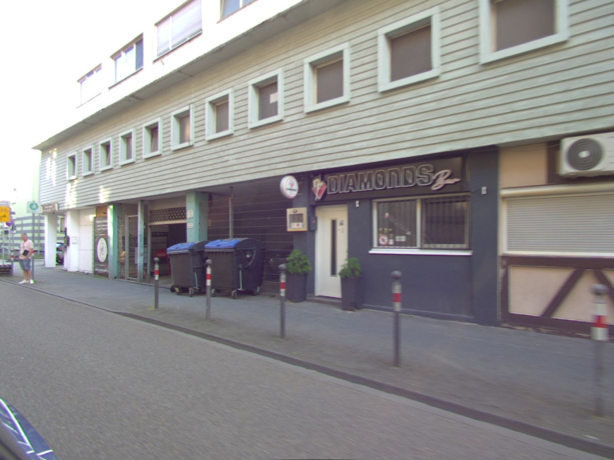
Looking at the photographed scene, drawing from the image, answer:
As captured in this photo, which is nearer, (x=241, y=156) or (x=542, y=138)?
(x=542, y=138)

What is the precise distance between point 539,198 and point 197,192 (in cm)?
929

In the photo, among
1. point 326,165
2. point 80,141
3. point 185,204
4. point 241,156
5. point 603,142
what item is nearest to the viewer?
point 603,142

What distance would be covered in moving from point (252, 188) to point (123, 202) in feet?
22.8

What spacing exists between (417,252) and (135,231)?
42.9ft

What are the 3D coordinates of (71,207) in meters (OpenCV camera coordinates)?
(-10.89, -1.01, 18.02)

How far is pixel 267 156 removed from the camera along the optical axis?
9260 millimetres

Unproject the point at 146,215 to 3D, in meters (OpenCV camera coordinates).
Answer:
(-6.94, -0.61, 16.80)

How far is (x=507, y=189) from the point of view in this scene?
610cm

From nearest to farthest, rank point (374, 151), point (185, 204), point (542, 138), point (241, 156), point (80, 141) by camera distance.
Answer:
1. point (542, 138)
2. point (374, 151)
3. point (241, 156)
4. point (185, 204)
5. point (80, 141)

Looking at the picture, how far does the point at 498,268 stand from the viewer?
242 inches

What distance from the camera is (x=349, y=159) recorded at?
7756 mm

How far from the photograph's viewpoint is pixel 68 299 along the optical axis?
10174 millimetres

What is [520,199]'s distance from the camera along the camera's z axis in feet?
19.9

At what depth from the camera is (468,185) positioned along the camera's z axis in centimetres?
652

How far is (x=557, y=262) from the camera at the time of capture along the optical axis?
18.3 feet

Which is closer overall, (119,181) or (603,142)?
(603,142)

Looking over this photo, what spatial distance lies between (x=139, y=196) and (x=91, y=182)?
4.46 metres

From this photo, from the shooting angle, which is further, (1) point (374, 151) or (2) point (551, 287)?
(1) point (374, 151)

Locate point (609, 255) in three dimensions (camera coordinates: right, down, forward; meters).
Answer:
(4.28, 0.36, 5.30)

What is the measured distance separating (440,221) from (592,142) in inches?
102

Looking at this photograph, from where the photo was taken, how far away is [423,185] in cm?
694

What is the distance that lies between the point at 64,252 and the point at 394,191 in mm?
19358
